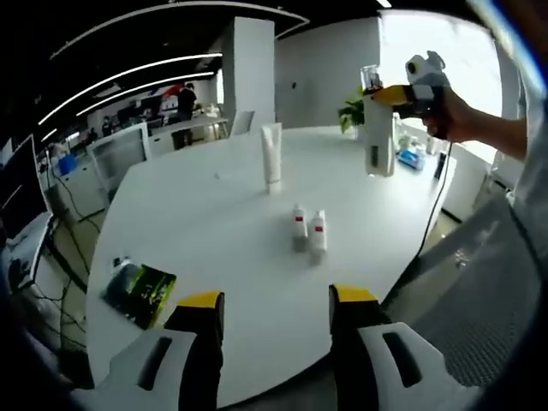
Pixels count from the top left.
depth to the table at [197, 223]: 38.8 centimeters
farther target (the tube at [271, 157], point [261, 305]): the tube at [271, 157]
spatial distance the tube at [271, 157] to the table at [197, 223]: 23.6 centimeters
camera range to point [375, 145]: 20.3 centimeters
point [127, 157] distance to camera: 82.5 centimeters
